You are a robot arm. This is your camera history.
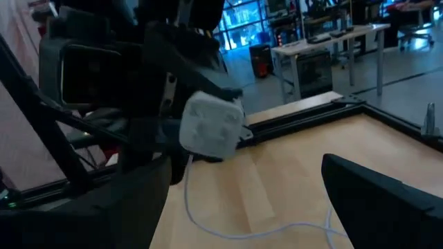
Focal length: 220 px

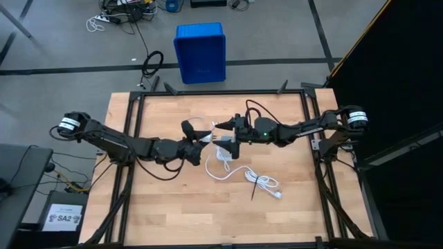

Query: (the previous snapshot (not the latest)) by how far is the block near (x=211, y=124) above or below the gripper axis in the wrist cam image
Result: Measured in the wrist cam image, the block near (x=211, y=124)'s vertical distance from the end effector's aim line is 13 mm up.
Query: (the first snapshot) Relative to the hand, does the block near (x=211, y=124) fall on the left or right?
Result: To center on the block near (x=211, y=124), the arm must translate left.
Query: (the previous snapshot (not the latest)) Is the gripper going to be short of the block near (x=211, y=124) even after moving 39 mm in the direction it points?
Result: no
